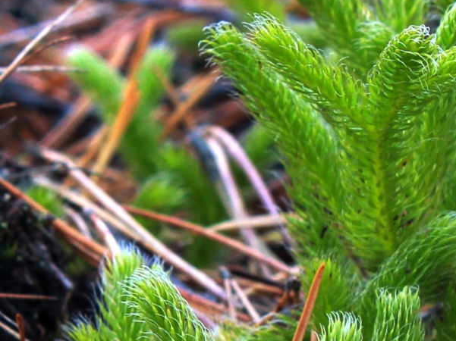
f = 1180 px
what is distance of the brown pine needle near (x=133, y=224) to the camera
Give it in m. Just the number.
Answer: 0.252
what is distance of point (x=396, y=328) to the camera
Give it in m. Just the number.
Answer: 0.181
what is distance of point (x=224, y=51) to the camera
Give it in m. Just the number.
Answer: 0.187
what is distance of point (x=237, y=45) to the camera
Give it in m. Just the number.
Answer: 0.188
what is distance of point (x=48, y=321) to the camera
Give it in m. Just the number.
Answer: 0.231
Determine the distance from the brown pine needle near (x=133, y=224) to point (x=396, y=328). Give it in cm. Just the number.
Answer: 9.2
